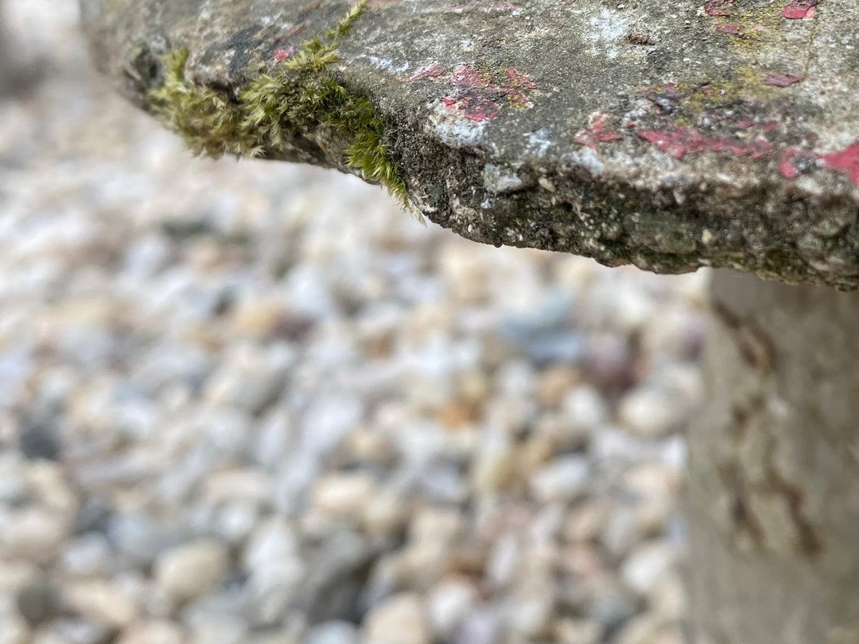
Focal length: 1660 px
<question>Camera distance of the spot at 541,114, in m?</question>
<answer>That's 0.346 metres.</answer>
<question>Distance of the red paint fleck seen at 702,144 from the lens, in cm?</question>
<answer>Roughly 33.4 centimetres from the viewpoint.</answer>
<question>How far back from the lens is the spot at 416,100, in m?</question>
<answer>That's 0.355 metres.</answer>
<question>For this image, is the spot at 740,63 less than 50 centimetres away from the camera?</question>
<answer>Yes</answer>
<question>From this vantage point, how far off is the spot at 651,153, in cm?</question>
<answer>Maybe 33.4 centimetres.</answer>
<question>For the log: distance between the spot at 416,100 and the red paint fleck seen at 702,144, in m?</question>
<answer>Straight line: 0.063 metres.</answer>
